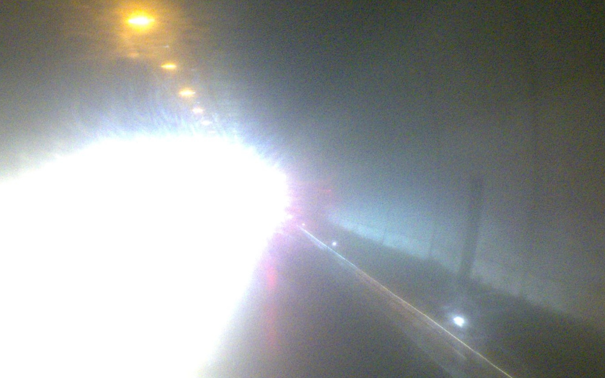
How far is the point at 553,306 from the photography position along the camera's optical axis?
17.6 meters

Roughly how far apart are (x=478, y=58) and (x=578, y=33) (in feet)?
23.3

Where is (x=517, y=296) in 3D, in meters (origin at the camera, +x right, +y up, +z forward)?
(2.74, -1.37, 19.73)

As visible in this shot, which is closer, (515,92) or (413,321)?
(413,321)

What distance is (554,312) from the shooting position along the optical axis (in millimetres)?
17247

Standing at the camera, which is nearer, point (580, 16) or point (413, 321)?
point (580, 16)

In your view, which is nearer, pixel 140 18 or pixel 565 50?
pixel 565 50

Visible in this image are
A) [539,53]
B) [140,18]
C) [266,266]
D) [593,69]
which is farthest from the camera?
[266,266]

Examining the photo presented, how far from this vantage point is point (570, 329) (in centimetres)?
1537

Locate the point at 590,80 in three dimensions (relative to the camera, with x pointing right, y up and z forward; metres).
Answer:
(3.05, 1.14, 16.40)

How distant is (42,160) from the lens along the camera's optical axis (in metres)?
21.5

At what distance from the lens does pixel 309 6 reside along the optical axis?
30.1 m

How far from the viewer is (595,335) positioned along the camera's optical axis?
48.4 ft

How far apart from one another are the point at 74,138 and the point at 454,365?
29.9 ft

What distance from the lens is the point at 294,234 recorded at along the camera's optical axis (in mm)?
39413

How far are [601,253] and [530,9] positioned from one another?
172 inches

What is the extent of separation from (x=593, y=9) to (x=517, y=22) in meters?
4.23

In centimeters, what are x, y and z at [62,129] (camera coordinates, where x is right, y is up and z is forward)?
(-339, 83, 2169)

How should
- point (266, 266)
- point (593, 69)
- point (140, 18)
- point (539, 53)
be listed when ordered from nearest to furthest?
point (593, 69) < point (539, 53) < point (140, 18) < point (266, 266)

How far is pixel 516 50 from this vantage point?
20.5m

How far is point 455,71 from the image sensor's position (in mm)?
26616

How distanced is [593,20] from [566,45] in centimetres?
158

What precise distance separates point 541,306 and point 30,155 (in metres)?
7.68
